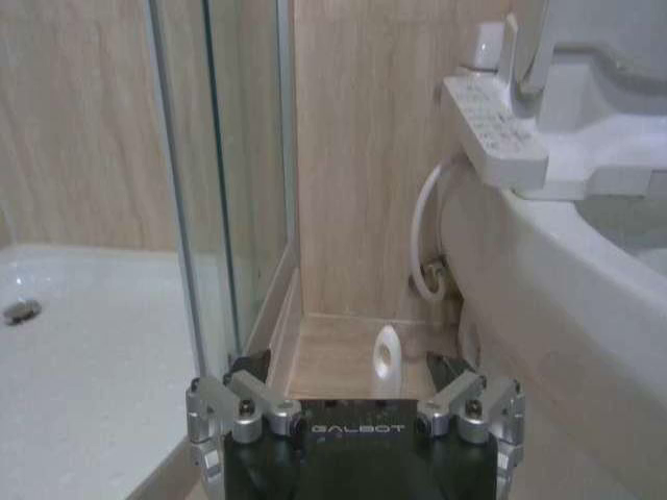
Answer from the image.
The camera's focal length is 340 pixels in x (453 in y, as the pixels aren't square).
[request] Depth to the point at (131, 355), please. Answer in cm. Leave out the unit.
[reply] 63.4
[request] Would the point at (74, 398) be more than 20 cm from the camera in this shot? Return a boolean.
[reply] true
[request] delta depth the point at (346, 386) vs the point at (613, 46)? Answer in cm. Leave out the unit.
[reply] 33.5
